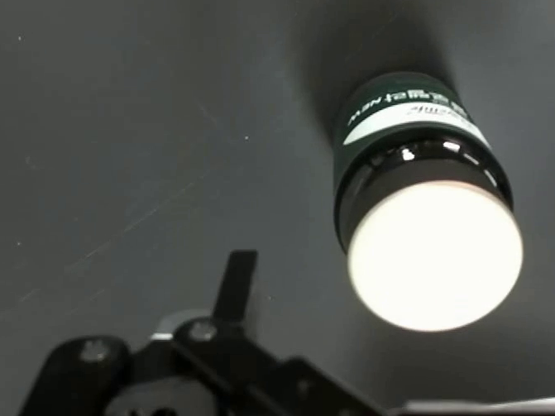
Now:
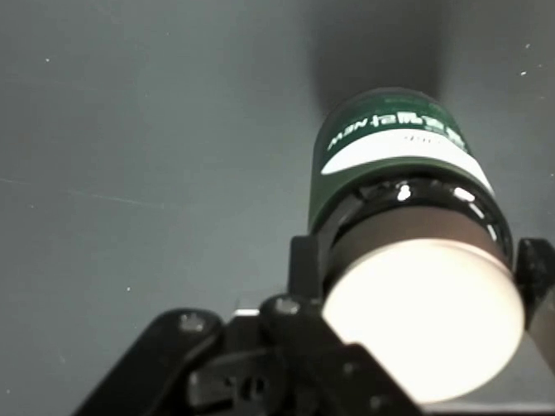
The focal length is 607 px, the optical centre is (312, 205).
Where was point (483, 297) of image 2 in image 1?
moved
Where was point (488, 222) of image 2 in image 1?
moved
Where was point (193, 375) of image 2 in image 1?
on the gripper
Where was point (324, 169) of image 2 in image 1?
moved
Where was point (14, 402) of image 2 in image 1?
[29, 53]
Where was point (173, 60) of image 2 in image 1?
out of view
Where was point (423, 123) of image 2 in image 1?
moved
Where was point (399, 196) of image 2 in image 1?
moved
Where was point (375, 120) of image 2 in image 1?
moved
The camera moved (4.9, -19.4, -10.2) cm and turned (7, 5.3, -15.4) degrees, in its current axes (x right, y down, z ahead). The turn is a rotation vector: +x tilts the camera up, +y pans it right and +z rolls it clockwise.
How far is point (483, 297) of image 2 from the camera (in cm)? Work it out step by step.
Match in image 1: it moved, so can't triangulate
Depth by eye: about 15.7 cm
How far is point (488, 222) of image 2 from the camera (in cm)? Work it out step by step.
Match in image 1: it moved, so can't triangulate
Depth by eye: about 17.6 cm
